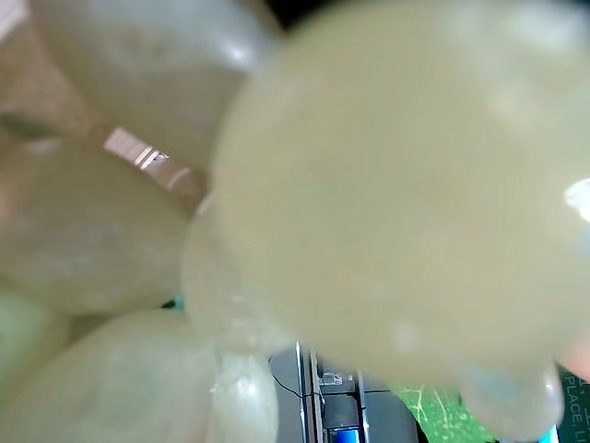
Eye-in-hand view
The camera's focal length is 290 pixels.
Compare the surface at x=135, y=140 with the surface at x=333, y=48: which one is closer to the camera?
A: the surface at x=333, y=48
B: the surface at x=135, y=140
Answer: A
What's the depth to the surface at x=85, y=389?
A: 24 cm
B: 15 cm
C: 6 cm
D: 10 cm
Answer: C
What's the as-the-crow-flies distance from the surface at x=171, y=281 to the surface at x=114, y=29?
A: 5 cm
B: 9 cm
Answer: A
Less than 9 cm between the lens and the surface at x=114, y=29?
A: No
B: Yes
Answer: B
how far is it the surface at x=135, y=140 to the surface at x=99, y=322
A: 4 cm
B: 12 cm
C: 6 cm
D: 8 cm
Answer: C
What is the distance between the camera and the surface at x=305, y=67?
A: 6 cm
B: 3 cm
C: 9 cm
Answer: A
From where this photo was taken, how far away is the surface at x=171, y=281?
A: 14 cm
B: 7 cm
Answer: B
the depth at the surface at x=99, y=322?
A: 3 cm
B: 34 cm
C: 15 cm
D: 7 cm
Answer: D
